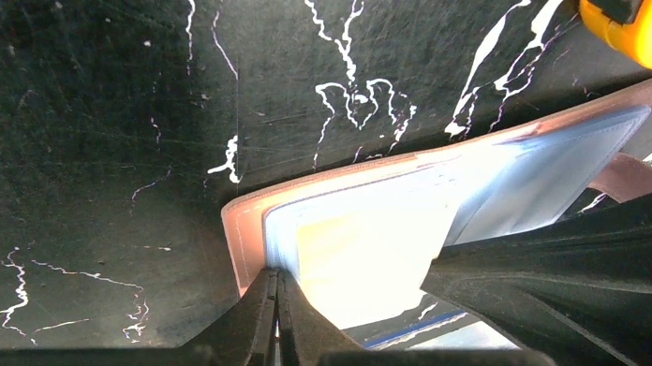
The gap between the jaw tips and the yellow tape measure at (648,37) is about 12 cm.
